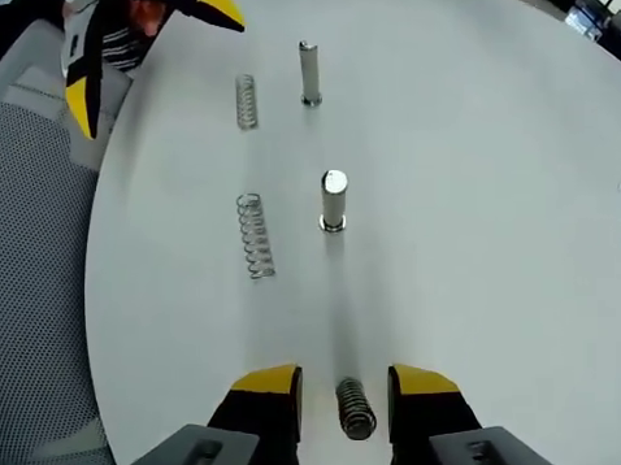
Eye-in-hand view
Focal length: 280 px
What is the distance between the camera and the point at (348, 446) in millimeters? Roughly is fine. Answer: 130
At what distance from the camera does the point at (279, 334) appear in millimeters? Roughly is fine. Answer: 154
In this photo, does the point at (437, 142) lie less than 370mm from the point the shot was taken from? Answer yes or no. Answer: Yes.
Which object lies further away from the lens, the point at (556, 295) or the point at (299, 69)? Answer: point at (299, 69)
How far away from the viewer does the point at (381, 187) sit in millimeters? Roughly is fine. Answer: 176
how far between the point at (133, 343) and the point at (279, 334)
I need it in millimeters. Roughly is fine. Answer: 113
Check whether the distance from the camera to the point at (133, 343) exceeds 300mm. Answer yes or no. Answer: No.
